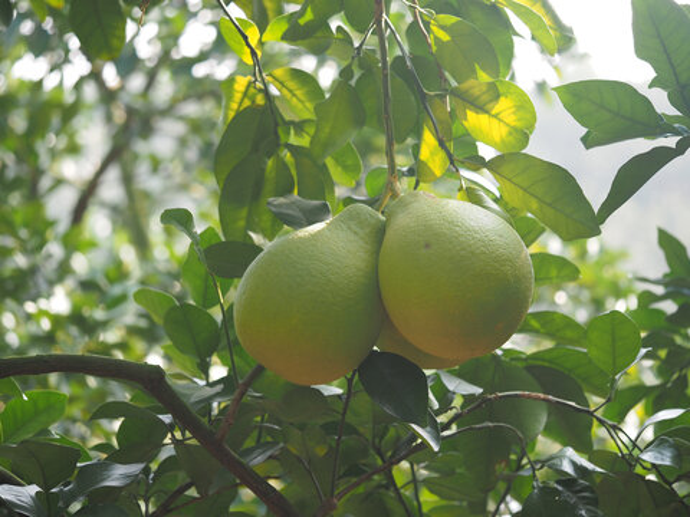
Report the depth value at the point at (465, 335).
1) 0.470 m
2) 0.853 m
2
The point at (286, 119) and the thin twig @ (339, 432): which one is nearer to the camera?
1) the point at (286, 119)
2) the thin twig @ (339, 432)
2
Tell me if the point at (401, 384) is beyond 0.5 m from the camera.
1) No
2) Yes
2
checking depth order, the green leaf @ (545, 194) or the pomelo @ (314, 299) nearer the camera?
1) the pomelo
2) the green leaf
1
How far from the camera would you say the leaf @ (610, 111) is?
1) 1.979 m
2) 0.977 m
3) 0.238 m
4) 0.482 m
2
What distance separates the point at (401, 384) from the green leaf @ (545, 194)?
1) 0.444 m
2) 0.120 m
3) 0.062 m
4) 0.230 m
4
